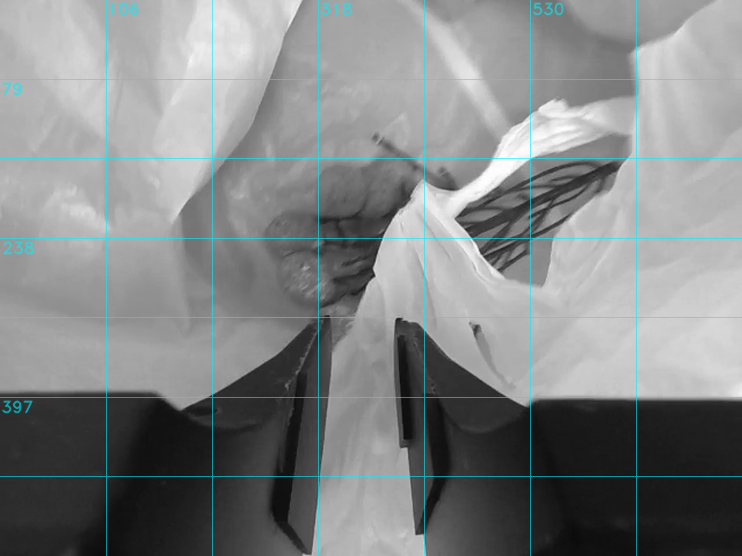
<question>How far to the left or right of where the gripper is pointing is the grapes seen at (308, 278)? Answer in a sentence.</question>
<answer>Centering the tool tip on the grapes seen at (308, 278) calls for a sideways translation of 0.026 meters to the left.</answer>
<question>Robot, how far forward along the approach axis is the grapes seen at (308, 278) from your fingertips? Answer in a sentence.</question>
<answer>The axial distance from the jaws to the grapes seen at (308, 278) is 0.047 meters.</answer>
